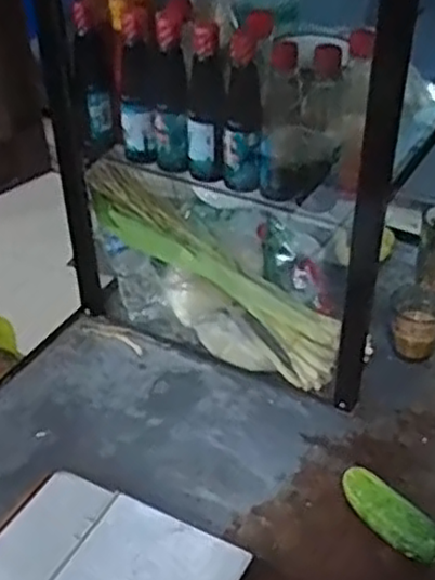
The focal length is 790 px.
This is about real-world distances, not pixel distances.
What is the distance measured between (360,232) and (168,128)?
22.2 centimetres

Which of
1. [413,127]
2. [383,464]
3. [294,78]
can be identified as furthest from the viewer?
[413,127]

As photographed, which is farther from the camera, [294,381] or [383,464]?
[294,381]

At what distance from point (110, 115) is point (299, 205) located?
0.23 metres

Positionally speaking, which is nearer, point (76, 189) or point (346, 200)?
point (346, 200)

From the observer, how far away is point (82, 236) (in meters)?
0.99

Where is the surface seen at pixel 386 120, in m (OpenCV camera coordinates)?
(0.149, -0.148, 0.702)

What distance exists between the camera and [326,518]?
78.8cm

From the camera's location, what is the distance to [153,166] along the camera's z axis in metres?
0.85

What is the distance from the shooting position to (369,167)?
2.459ft

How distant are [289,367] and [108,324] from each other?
255mm

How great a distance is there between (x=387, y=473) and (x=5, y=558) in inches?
15.71

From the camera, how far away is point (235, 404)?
3.008 feet

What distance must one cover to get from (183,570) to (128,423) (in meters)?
0.22

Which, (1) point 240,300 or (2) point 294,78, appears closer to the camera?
(2) point 294,78

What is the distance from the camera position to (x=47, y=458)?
0.86 meters

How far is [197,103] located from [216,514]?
0.41m

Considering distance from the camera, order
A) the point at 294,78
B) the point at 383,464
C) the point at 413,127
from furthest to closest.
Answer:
1. the point at 413,127
2. the point at 383,464
3. the point at 294,78

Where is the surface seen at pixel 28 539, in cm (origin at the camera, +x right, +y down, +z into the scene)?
(-18.7, 24.6, 76.1)

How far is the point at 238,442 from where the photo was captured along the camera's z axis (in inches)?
34.43

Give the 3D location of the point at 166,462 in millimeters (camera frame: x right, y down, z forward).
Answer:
(-57, 191, 858)

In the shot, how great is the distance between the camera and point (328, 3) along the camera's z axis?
0.98 meters

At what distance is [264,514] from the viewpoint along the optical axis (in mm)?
791
